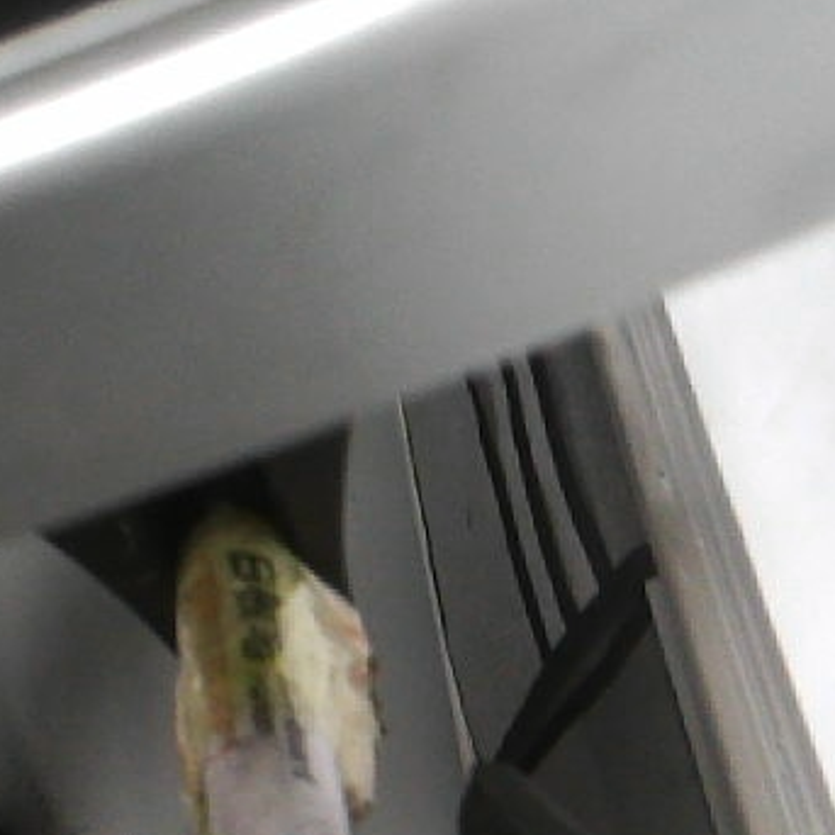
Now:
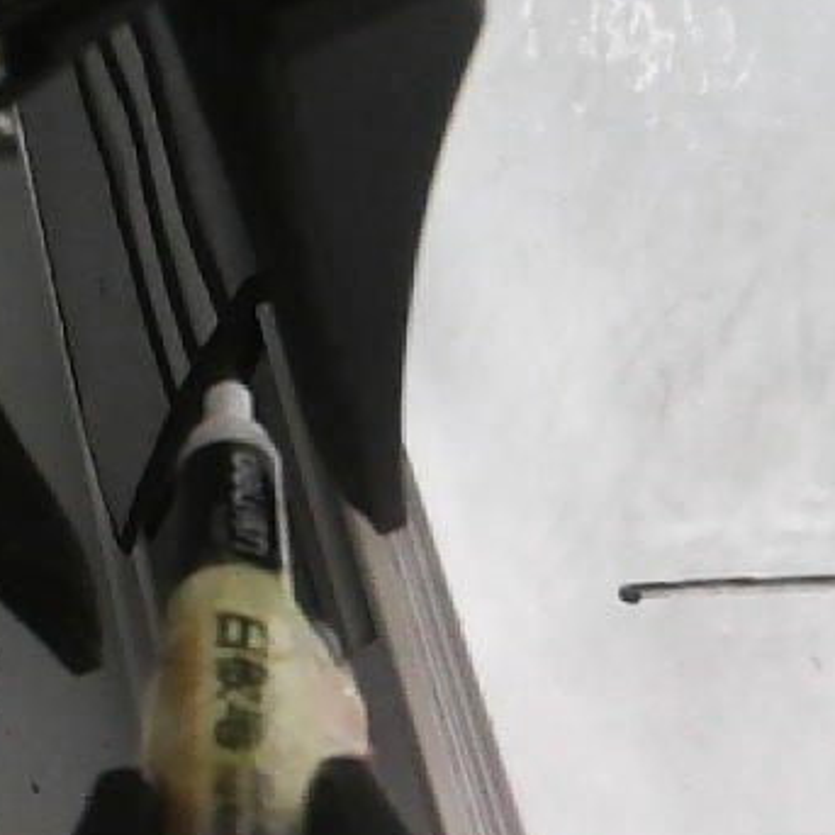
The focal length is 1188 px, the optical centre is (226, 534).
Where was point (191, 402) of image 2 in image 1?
[564, 663]
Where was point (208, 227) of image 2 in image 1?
[590, 492]
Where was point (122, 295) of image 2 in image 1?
[493, 537]
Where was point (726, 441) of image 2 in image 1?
out of view
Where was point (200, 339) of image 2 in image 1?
[579, 604]
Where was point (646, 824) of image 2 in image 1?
out of view
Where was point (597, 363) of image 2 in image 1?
out of view
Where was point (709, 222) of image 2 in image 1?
out of view
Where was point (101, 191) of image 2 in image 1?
[471, 428]
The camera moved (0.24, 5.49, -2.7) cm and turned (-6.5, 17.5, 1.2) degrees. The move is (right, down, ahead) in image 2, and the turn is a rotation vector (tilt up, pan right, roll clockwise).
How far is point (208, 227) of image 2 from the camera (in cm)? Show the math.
Same point in image 1: (590, 492)
Lens distortion: small
With the camera's turn undone = (590, 492) rotated by (6.5, -17.5, -1.2) degrees = (215, 356)
Disparity in y = 356 − 227 = 129 px
Pixels from centre = 356 − 534 = -178 px
Depth = (focal length × move down − pixels from centre × move ahead) ÷ disparity = (1188 × 5.49 − (-178) × (-2.7)) ÷ 129 = (6522.12 − 480.6) ÷ 129 = 6041.52 ÷ 129 = 46.8 cm
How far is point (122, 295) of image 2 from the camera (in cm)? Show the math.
Same point in image 1: (493, 537)
Lens distortion: small
With the camera's turn undone = (493, 537) rotated by (6.5, -17.5, -1.2) degrees = (124, 400)
Disparity in y = 400 − 295 = 105 px
Pixels from centre = 400 − 534 = -134 px
Depth = (focal length × move down − pixels from centre × move ahead) ÷ disparity = (1188 × 5.49 − (-134) × (-2.7)) ÷ 105 = (6522.12 − 361.8) ÷ 105 = 6160.32 ÷ 105 = 58.7 cm
